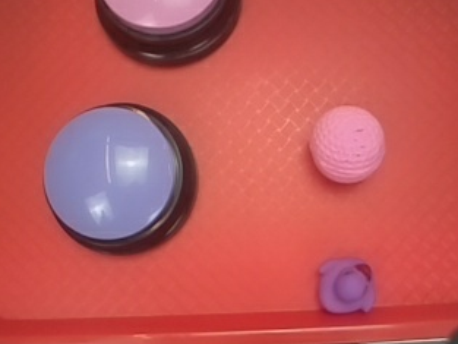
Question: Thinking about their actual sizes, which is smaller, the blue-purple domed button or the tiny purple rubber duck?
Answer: The tiny purple rubber duck

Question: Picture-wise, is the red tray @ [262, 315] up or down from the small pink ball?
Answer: Down

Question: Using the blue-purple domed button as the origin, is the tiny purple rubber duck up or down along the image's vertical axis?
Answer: Down

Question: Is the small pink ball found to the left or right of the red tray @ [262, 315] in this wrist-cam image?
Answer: Right

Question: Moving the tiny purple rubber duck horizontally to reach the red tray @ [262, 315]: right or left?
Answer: Left

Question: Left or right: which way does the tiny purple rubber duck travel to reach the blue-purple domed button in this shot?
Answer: Left

